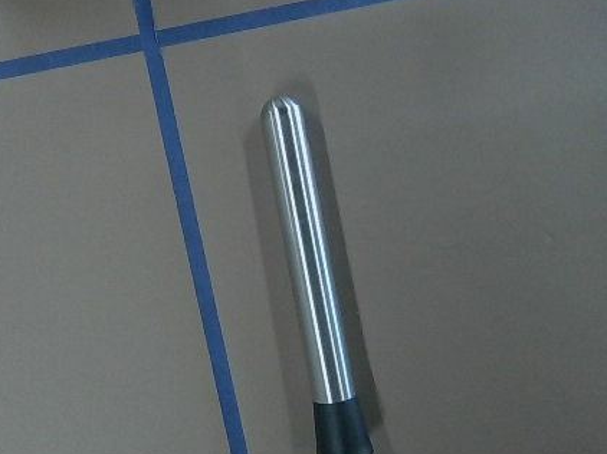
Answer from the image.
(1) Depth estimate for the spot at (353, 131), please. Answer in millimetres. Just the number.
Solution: 393
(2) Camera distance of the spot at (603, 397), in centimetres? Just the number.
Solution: 41.4
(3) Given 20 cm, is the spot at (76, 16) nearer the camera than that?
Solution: No
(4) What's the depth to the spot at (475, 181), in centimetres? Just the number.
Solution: 40.3
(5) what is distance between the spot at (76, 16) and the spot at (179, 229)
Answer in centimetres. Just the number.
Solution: 13.3
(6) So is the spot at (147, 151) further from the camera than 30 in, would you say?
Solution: No
